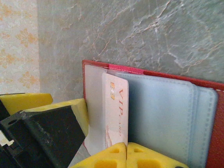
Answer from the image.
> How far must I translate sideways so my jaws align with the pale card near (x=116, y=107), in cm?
Left: 0.7 centimeters
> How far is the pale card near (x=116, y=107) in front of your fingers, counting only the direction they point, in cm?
2.0 centimeters
